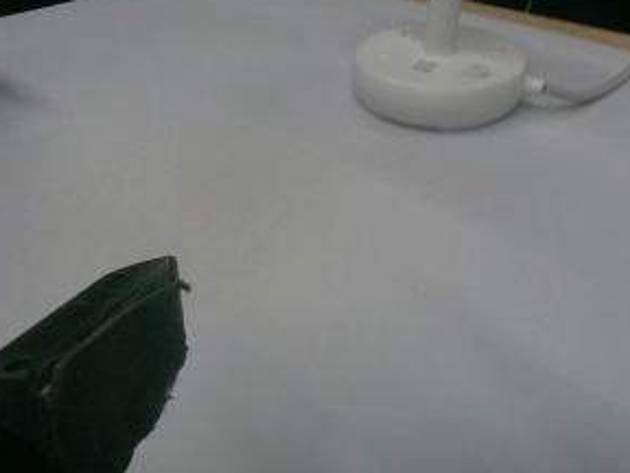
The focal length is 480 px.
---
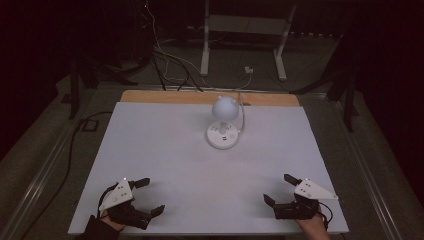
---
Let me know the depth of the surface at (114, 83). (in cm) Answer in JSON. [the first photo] {"estimate_cm": 38.0}
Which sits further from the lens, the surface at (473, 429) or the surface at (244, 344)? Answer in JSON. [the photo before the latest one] {"estimate": "surface at (244, 344)"}
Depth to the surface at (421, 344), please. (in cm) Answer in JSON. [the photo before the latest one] {"estimate_cm": 17.9}
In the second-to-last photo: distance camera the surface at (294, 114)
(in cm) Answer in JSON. {"estimate_cm": 32.5}
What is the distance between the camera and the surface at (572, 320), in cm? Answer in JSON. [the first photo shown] {"estimate_cm": 18.0}
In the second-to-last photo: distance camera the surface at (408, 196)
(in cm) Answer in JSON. {"estimate_cm": 24.9}
